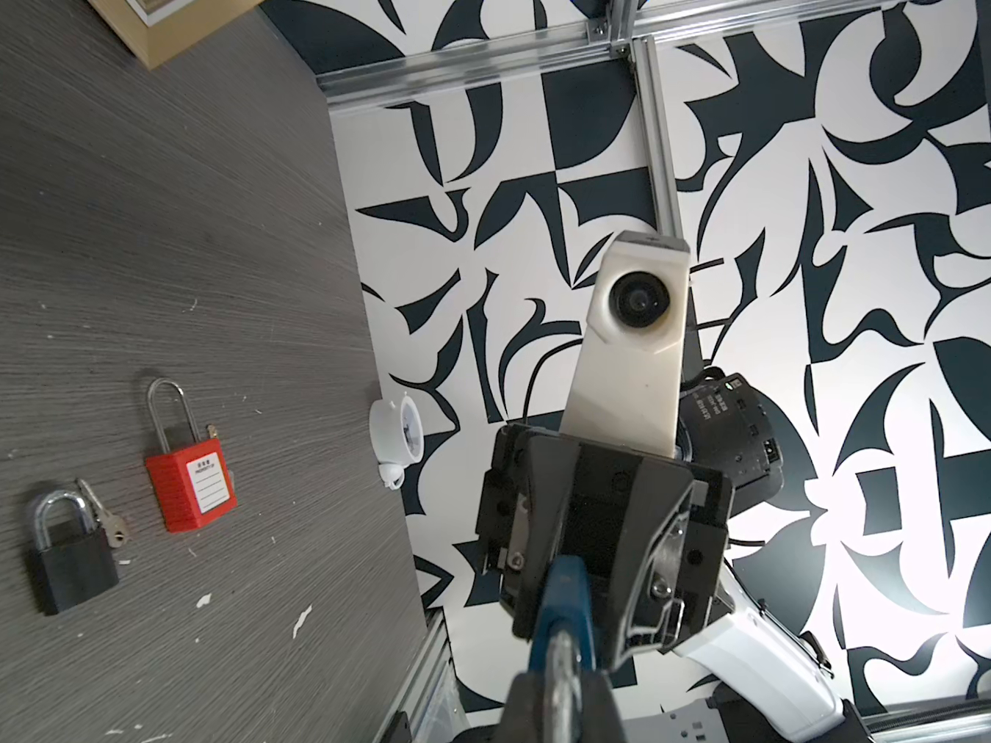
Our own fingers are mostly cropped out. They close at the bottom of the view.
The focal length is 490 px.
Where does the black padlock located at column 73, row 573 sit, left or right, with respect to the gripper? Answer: Left, no doubt.
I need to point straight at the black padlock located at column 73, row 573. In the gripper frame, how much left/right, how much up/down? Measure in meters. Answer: It's 0.222 m left and 0.074 m down in the gripper's frame.
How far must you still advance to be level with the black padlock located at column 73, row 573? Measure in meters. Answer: Around 0.116 m forward.
